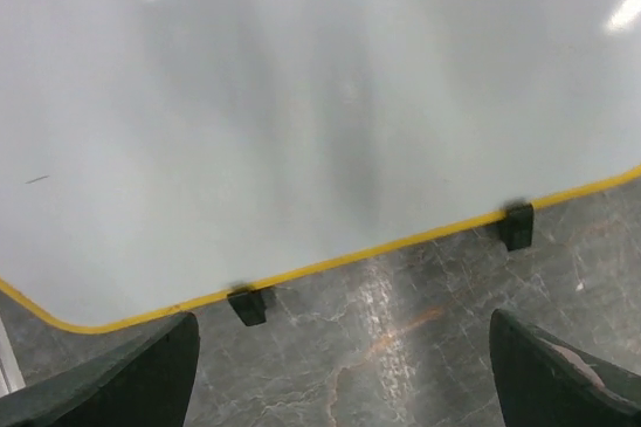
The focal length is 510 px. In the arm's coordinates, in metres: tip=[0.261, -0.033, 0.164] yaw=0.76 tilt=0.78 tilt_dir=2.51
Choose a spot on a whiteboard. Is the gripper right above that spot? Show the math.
Whiteboard: at (156, 140)
Going straight down, the gripper lands at: (387, 262)
Offset right in the picture ≈ -0.089 m
Offset up in the picture ≈ 0.061 m
Picture right, in the arm's axes = (cos(yaw), sin(yaw)) = (cos(0.76), sin(0.76)) = (0.725, 0.689)
Picture up, in the arm's axes = (-sin(yaw), cos(yaw)) = (-0.689, 0.725)
Move = offset right · picture right + offset up · picture up = -0.089 · (0.725, 0.689) + 0.061 · (-0.689, 0.725) = (-0.107, -0.017) m
Goal = tip + move = (0.261, -0.033) + (-0.107, -0.017) = (0.154, -0.050) m
Distance to move = √((-0.107)² + (-0.017)²) = 0.108 m
Lined up (within 0.02 m)? 0.108 ≥ 0.02, so no
